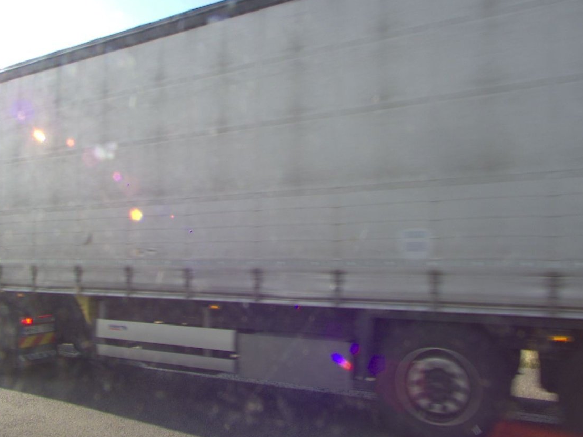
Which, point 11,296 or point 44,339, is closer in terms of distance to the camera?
point 44,339

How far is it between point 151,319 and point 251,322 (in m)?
1.46

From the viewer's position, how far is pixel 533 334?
408 cm

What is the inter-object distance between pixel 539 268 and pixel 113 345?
520 centimetres

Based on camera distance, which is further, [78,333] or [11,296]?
[11,296]

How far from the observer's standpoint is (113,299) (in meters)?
6.06

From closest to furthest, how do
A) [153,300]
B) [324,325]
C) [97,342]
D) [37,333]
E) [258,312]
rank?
1. [324,325]
2. [258,312]
3. [153,300]
4. [37,333]
5. [97,342]

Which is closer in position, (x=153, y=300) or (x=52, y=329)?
(x=153, y=300)

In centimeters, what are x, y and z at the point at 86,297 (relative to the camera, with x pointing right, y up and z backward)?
(-262, -97, -628)

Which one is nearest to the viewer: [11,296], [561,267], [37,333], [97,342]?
[561,267]

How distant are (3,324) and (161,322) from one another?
98.1 inches

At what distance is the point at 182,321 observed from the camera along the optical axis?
566cm

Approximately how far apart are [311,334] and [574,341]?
2.07 m

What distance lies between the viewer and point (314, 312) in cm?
484

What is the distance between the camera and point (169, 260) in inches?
204

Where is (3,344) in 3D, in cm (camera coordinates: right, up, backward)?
(-390, -163, -653)

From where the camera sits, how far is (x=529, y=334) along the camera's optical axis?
4.12m

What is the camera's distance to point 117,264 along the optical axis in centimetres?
550

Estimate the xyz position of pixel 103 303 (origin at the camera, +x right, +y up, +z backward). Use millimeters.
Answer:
(-2258, -974, -5974)

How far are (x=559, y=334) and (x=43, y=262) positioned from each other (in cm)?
536

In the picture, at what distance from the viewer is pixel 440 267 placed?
4.10m

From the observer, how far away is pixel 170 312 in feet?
19.0

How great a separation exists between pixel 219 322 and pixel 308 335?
116cm
